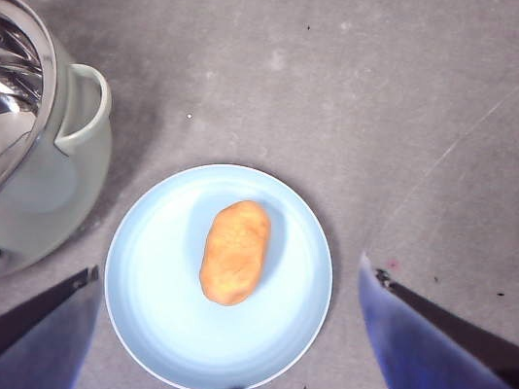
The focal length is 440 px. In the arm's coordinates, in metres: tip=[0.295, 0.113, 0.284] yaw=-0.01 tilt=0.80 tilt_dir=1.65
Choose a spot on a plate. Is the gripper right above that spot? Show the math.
Plate: pixel (203, 346)
Where the gripper would land: (255, 349)
Error right in the image ≈ -0.045 m
Error up in the image ≈ 0.003 m
Image right, in the arm's axes = (cos(yaw), sin(yaw)) = (cos(-0.01), sin(-0.01)) = (1.000, -0.010)
Image up, in the arm's axes = (-sin(yaw), cos(yaw)) = (0.010, 1.000)
Move = error right · image right + error up · image up = -0.045 · (1.000, -0.010) + 0.003 · (0.010, 1.000) = (-0.045, 0.003) m
New position = tip + move = (0.295, 0.113) + (-0.045, 0.003) = (0.250, 0.116) m
Length of the move = √((-0.045)² + 0.003²) = 0.045 m
Lined up (within 0.02 m)? 0.045 ≥ 0.02, so no
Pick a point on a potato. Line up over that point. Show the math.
Potato: pixel (236, 244)
Where the gripper would land: (255, 349)
Error right in the image ≈ -0.013 m
Error up in the image ≈ 0.076 m
Image right, in the arm's axes = (cos(yaw), sin(yaw)) = (cos(-0.01), sin(-0.01)) = (1.000, -0.010)
Image up, in the arm's axes = (-sin(yaw), cos(yaw)) = (0.010, 1.000)
Move = error right · image right + error up · image up = -0.013 · (1.000, -0.010) + 0.076 · (0.010, 1.000) = (-0.012, 0.076) m
New position = tip + move = (0.295, 0.113) + (-0.012, 0.076) = (0.283, 0.189) m
Length of the move = √((-0.012)² + 0.076²) = 0.077 m
Lined up before moving (within 0.02 m)? 0.077 ≥ 0.02, so no
